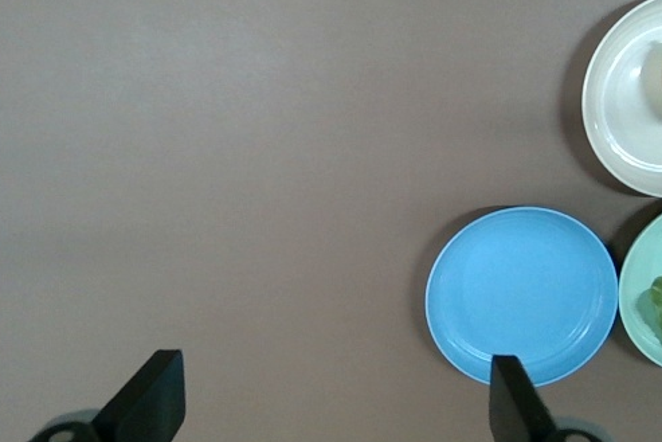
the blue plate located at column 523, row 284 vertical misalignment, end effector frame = Down by 3.1 inches.
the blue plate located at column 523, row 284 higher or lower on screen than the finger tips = Higher.
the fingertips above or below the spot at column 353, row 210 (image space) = Below.
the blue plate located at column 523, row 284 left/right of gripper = Right.
